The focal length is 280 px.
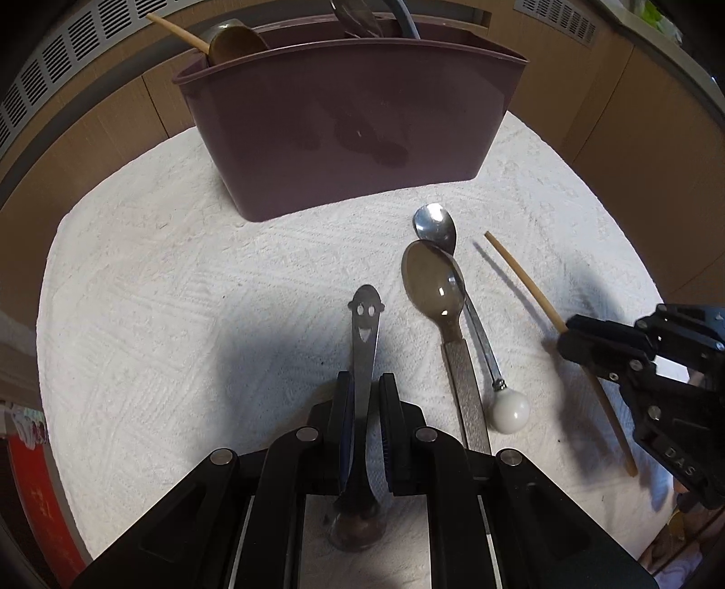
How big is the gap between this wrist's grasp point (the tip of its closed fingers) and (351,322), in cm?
2.8

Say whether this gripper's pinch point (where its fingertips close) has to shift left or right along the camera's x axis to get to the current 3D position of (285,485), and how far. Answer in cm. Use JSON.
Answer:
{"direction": "left", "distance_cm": 1.8}

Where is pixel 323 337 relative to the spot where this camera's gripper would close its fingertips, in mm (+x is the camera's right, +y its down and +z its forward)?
(-19, -20, 4)

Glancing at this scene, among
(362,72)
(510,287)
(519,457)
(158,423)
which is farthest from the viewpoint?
(510,287)

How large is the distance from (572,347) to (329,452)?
0.128 m

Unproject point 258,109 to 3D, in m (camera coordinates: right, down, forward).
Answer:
(-0.046, -0.086, 0.093)

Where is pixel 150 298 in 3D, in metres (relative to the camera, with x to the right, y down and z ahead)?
(-0.134, -0.005, 0.138)

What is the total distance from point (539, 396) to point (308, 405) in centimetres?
12.1

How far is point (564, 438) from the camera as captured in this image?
11.4 centimetres

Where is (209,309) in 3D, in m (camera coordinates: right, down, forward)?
(-0.085, 0.002, 0.137)

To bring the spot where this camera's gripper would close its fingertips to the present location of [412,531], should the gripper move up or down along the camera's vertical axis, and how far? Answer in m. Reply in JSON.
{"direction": "down", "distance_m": 0.071}

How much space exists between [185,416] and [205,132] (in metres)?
0.140

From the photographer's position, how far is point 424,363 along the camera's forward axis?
131 millimetres

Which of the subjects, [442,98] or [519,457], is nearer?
[519,457]

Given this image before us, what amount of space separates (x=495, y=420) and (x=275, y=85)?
17.5cm

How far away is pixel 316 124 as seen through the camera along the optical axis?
0.366 ft

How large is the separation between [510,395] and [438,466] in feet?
0.226

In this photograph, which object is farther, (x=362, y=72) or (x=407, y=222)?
(x=407, y=222)

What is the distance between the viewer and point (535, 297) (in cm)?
13.7

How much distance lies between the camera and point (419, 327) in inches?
5.42

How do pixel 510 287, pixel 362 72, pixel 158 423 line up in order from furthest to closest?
pixel 510 287
pixel 158 423
pixel 362 72

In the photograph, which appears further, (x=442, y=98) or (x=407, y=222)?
(x=407, y=222)

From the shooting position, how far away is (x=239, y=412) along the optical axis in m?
0.118

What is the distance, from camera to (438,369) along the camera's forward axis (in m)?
0.130

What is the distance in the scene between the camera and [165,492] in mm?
95

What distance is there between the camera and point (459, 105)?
0.117m

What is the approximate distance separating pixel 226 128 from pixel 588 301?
236 millimetres
